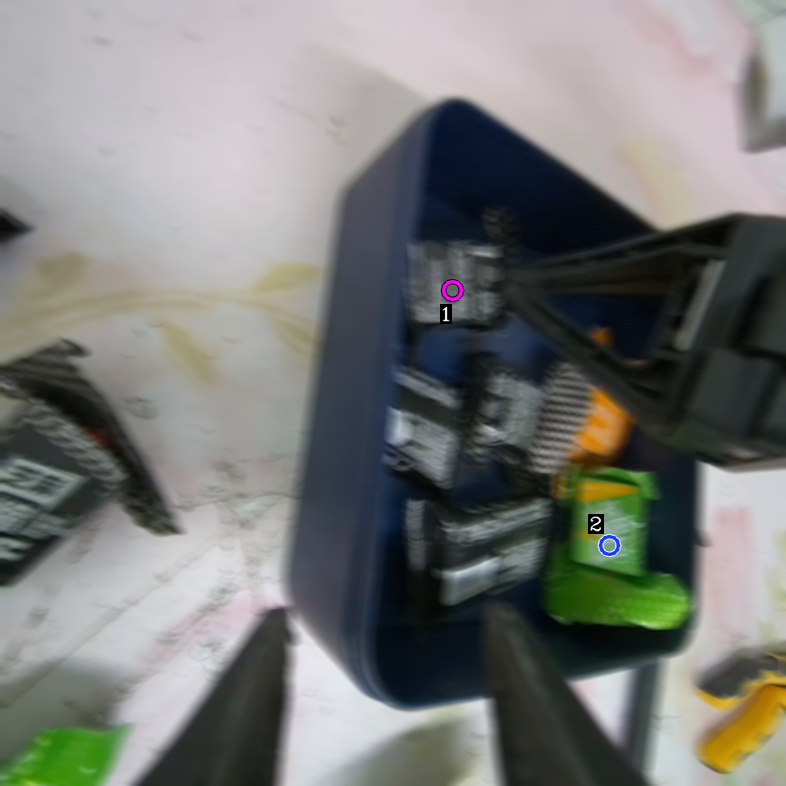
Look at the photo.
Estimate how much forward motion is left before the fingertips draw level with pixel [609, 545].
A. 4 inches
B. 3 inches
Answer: A
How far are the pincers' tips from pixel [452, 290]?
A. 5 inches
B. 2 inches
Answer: A
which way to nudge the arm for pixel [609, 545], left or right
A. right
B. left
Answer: A
